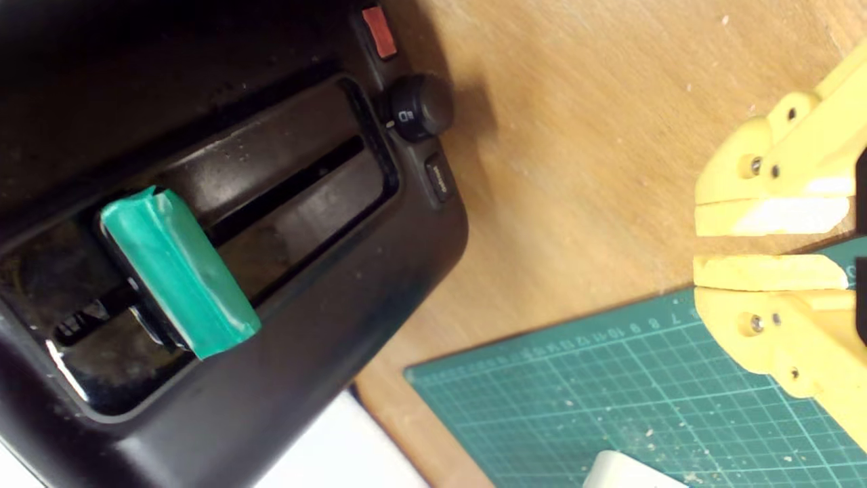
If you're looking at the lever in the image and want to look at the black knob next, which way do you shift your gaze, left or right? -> right
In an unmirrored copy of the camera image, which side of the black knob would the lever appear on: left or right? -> left
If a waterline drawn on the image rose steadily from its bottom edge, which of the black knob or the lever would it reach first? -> the lever
